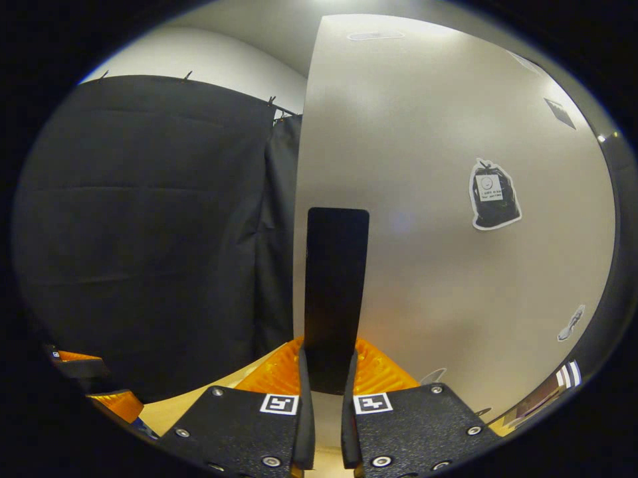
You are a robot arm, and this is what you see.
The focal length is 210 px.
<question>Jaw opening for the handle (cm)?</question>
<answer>3.4 cm</answer>
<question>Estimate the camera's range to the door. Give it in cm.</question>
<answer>14.3 cm</answer>
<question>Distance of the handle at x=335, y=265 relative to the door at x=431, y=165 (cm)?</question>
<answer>11.8 cm</answer>
